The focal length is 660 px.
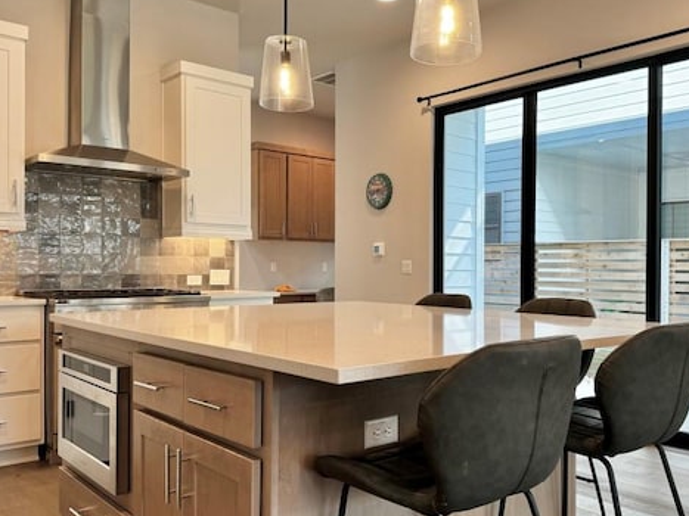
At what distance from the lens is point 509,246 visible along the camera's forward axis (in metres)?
4.92

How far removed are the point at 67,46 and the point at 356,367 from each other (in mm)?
3938

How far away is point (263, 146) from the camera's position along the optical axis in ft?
23.8

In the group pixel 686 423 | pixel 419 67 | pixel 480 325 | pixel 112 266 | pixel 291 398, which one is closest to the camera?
pixel 291 398

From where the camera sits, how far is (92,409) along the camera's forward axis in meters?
2.20

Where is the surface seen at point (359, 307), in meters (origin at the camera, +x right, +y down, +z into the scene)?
(0.07, 0.22, 2.90)

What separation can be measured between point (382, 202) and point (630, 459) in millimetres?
3015

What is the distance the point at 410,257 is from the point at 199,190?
1.86 m

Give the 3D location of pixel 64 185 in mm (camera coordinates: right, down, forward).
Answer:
(-1808, -470, 4353)

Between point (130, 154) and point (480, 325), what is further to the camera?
point (130, 154)

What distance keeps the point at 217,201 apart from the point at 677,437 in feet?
11.0

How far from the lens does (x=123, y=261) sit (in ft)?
15.2

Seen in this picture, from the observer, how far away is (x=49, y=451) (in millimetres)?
3656

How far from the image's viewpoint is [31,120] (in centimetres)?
421

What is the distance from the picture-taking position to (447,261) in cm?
534

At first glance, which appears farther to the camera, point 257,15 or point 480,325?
point 257,15

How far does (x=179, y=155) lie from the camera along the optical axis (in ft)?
15.0

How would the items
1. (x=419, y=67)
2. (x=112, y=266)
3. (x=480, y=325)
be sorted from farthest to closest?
(x=419, y=67)
(x=112, y=266)
(x=480, y=325)

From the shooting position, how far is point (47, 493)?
315 cm

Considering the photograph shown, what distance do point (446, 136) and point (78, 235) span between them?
9.39 feet

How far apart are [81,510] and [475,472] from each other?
163 centimetres

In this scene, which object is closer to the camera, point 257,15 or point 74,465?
point 74,465

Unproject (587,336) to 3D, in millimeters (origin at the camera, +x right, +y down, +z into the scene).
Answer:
(675, 219, 1787)
